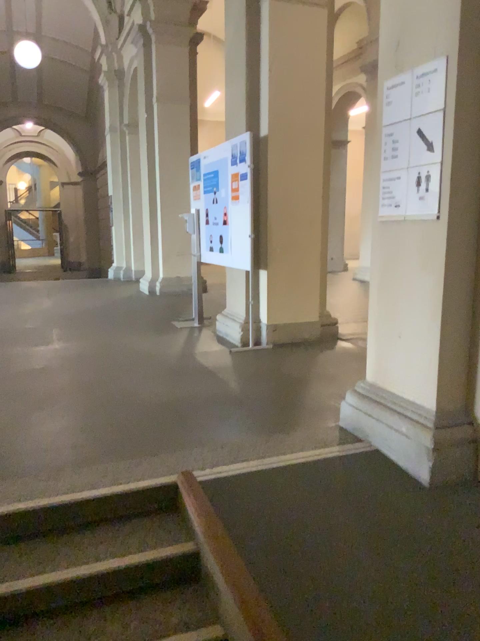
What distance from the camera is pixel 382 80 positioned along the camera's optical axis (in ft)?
8.48

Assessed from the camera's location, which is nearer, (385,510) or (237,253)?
(385,510)

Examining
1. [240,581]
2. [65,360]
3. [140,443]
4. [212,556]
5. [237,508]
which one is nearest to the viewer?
[240,581]

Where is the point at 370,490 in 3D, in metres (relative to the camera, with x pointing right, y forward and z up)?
(0.58, 2.36, -0.79)

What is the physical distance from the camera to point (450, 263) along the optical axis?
229 centimetres

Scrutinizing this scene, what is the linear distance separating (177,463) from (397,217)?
63.1 inches

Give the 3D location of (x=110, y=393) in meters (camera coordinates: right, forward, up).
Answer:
(-0.89, 3.67, -0.55)

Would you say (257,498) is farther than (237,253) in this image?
No

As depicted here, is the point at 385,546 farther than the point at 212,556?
Yes

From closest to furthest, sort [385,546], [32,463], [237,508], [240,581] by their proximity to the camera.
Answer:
[240,581], [385,546], [237,508], [32,463]

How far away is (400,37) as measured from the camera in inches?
98.0

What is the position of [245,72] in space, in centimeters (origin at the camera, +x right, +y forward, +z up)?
(5, 476, 216)

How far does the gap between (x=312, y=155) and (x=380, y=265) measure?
8.27 ft

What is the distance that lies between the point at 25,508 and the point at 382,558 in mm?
1417

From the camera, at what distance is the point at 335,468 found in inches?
100

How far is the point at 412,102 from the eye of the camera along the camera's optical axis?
2.43 meters

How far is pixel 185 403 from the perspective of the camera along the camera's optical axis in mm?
3461

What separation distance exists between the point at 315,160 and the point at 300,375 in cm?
213

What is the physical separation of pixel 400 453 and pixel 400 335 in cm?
56

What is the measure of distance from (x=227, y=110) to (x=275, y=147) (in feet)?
1.99

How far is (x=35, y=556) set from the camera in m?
2.06

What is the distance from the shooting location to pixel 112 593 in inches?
79.4

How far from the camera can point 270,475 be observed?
2451mm
